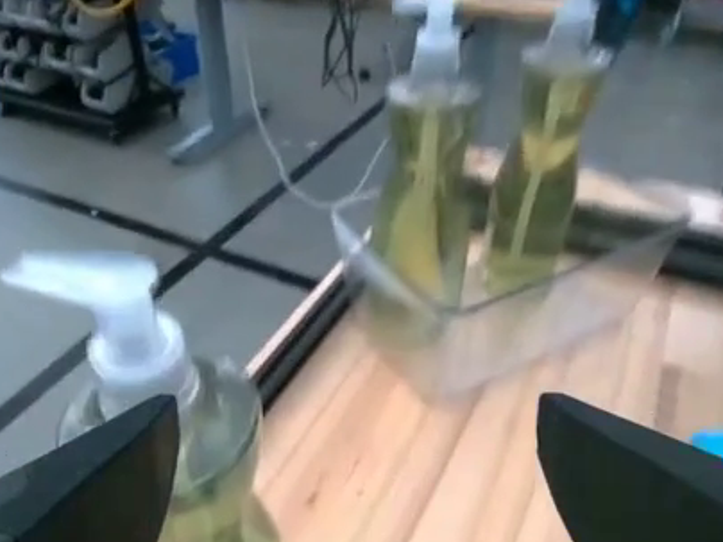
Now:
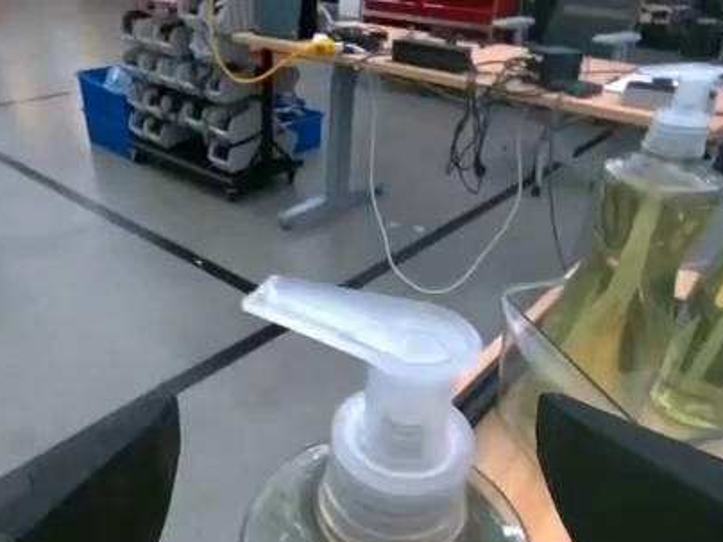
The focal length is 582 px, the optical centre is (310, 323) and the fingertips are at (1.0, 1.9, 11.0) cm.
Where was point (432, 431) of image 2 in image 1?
[150, 337]
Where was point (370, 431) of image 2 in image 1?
[112, 350]
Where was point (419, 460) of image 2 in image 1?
[147, 357]
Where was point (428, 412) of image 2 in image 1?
[144, 326]
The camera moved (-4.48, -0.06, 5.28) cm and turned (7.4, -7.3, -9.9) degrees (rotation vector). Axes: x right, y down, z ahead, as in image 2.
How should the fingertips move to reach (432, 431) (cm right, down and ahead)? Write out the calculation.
In image 1: (150, 337)
Lens distortion: small
Corrected for the turn = (150, 337) rotated by (-7.4, 7.3, 9.9) degrees = (220, 390)
Disparity in x = 220 - 432 = -212 px
Pixels from centre = 220 - 310 = -90 px
Depth = (focal length · move right - pixels from centre · move ahead) / disparity = (582 · (-4.48) - (-90) · 5.28) / (-212) = (-2607.36 - (-475.2)) / (-212) = -2132.16 / (-212) = 10.1 cm
Right of the camera = (x - centre x) · depth / focal length = (432 - 310) · 10.1 / 582 = 2.1 cm
Down from the camera = (y - centre y) · depth / focal length = (431 - 323) · 10.1 / 582 = 1.9 cm
Offset = (right, down, depth) - fingertips = (2.1, 1.9, 10.1) - (1.0, 1.9, 11.0) = (1.1, 0.0, -0.9) cm
If I closed now, would that point be between the fingertips? yes
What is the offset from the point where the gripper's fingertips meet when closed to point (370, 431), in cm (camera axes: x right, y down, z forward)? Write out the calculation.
In image 1: (112, 350)
Lens distortion: small
Corrected for the turn = (112, 350) rotated by (-7.4, 7.3, 9.9) degrees = (182, 396)
Disparity in x = 182 - 370 = -188 px
Pixels from centre = 182 - 310 = -128 px
Depth = (focal length · move right - pixels from centre · move ahead) / disparity = (582 · (-4.48) - (-128) · 5.28) / (-188) = (-2607.36 - (-675.84)) / (-188) = -1931.52 / (-188) = 10.3 cm
Right of the camera = (x - centre x) · depth / focal length = (370 - 310) · 10.3 / 582 = 1.1 cm
Down from the camera = (y - centre y) · depth / focal length = (431 - 323) · 10.3 / 582 = 1.9 cm
Offset = (right, down, depth) - fingertips = (1.1, 1.9, 10.3) - (1.0, 1.9, 11.0) = (0.1, 0.0, -0.7) cm
If I closed now, would that point be between the fingertips? yes
